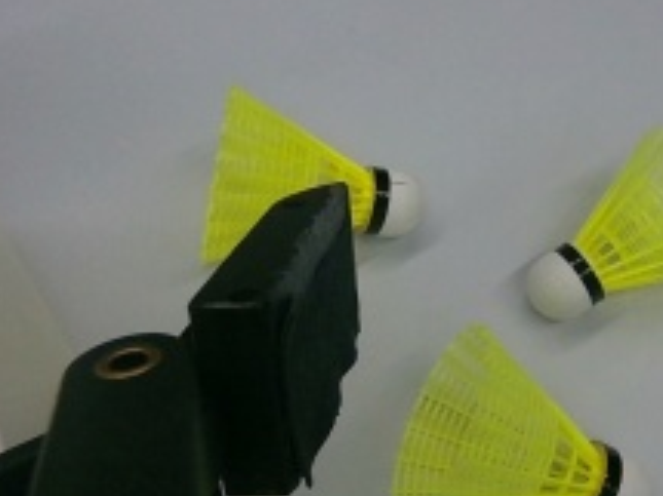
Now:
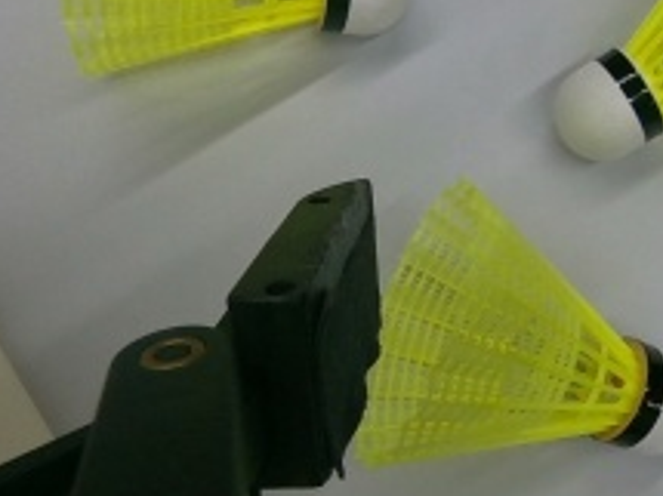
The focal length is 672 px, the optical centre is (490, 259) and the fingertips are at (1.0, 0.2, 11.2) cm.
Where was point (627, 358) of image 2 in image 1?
[592, 450]
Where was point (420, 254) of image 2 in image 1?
[436, 386]
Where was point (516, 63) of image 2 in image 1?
[497, 255]
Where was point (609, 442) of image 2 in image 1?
out of view
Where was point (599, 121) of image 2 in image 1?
[560, 290]
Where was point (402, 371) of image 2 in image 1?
[423, 476]
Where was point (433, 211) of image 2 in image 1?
[446, 352]
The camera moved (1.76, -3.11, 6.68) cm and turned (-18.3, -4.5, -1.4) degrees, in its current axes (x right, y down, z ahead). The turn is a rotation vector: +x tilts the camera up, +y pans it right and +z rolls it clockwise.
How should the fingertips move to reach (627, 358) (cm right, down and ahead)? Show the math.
Same point in image 1: (592, 450)
Lens distortion: small
With the camera's turn undone = (592, 450) rotated by (18.3, 4.5, 1.4) degrees = (640, 234)
Disparity in y = 234 - 358 = -124 px
Pixels from centre = 234 - 259 = -25 px
Depth = (focal length * move down - pixels from centre * move ahead) / disparity = (672 * (-3.11) - (-25) * 6.68) / (-124) = (-2089.92 - (-167)) / (-124) = -1922.92 / (-124) = 15.5 cm
Right of the camera = (x - centre x) * depth / focal length = (627 - 490) * 15.5 / 672 = 3.2 cm
Down from the camera = (y - centre y) * depth / focal length = (358 - 259) * 15.5 / 672 = 2.3 cm
From the fingertips = (right, down, depth) - fingertips = (3.2, 2.3, 15.5) - (1.0, 0.2, 11.2) = (2.2, 2.1, 4.3) cm
If I closed now, would that point be between the fingertips? no
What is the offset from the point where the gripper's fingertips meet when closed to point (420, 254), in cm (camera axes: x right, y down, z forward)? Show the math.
Same point in image 1: (436, 386)
Lens distortion: small
With the camera's turn undone = (436, 386) rotated by (18.3, 4.5, 1.4) degrees = (489, 169)
Disparity in y = 169 - 254 = -85 px
Pixels from centre = 169 - 259 = -90 px
Depth = (focal length * move down - pixels from centre * move ahead) / disparity = (672 * (-3.11) - (-90) * 6.68) / (-85) = (-2089.92 - (-601.2)) / (-85) = -1488.72 / (-85) = 17.5 cm
Right of the camera = (x - centre x) * depth / focal length = (420 - 490) * 17.5 / 672 = -1.8 cm
Down from the camera = (y - centre y) * depth / focal length = (254 - 259) * 17.5 / 672 = -0.1 cm
From the fingertips = (right, down, depth) - fingertips = (-1.8, -0.1, 17.5) - (1.0, 0.2, 11.2) = (-2.8, -0.3, 6.3) cm
If I closed now, would that point be between the fingertips? no
